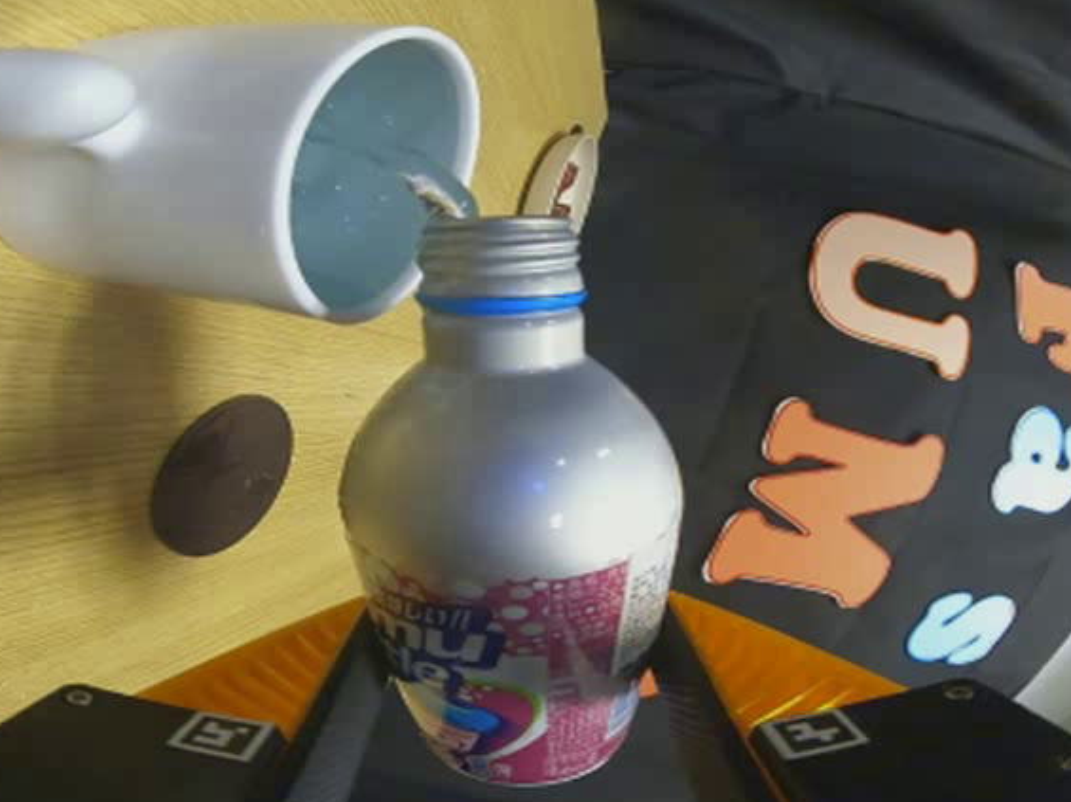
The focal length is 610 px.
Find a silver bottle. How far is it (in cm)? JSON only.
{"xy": [512, 492], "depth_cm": 9.5}
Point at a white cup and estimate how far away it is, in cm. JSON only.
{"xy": [184, 165], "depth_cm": 8.5}
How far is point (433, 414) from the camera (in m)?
0.103
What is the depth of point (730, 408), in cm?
77.3
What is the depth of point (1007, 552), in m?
0.662
